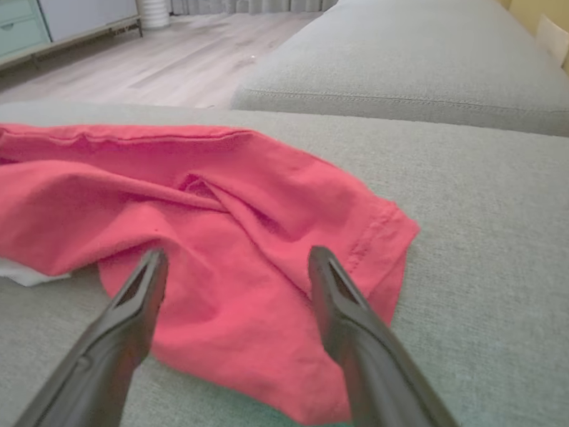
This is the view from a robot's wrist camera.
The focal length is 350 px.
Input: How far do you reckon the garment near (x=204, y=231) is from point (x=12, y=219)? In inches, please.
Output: 4.3 in
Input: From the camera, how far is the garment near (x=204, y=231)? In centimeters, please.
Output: 18.3 cm
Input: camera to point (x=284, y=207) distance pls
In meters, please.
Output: 0.183 m
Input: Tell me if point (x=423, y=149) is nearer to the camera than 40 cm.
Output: yes
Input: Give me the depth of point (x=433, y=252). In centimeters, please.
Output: 21.0 cm
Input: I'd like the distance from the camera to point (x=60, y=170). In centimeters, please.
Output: 18.4 cm
